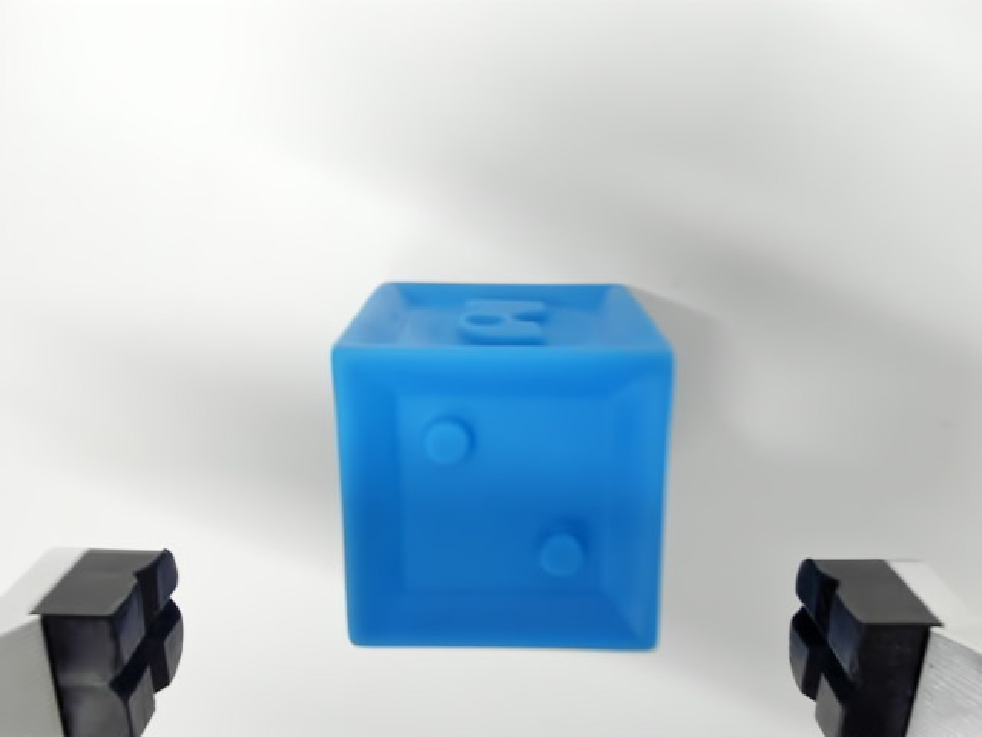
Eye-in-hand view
What's the grasp width for the small blue cube, in centimeters? Format: JSON
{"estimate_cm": 4.9}
How far off is the small blue cube from whoever took this picture, in centimeters? Format: JSON
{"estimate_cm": 11.5}
